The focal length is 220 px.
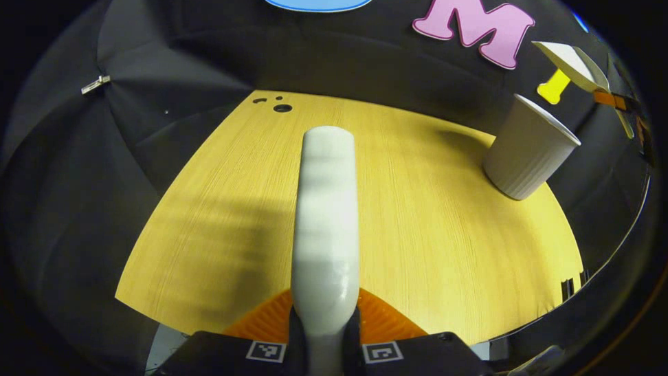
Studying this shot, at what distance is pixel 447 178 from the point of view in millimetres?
477

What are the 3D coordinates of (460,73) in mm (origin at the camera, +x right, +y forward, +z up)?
(385, 496, 389)

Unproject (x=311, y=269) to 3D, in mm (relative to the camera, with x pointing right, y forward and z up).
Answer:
(-11, 105, -47)

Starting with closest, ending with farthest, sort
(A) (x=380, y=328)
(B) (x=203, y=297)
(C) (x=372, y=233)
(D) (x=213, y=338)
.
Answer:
1. (D) (x=213, y=338)
2. (A) (x=380, y=328)
3. (B) (x=203, y=297)
4. (C) (x=372, y=233)

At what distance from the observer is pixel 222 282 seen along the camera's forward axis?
0.252m

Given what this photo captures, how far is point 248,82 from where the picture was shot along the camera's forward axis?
2.015 ft

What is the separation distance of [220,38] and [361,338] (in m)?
0.771

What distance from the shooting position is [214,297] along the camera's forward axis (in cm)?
23.4

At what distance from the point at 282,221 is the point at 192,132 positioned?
56.6 cm

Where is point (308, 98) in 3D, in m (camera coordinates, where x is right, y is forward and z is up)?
(-0.081, 0.661, 0.332)

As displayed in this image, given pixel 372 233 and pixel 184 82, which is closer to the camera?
pixel 372 233

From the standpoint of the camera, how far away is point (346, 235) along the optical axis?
0.116 meters

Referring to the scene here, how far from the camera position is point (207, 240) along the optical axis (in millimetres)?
296

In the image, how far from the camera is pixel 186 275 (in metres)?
0.246

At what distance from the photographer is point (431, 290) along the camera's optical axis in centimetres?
28.4

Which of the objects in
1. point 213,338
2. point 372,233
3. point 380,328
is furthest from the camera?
point 372,233

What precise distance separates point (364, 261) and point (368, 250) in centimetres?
2.3

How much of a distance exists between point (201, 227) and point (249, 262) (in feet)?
0.362

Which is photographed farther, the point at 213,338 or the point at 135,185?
the point at 135,185

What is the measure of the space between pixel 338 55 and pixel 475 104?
1.578 feet

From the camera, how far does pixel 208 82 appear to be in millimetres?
555

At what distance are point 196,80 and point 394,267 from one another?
77.9 cm

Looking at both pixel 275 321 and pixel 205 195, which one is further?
pixel 205 195
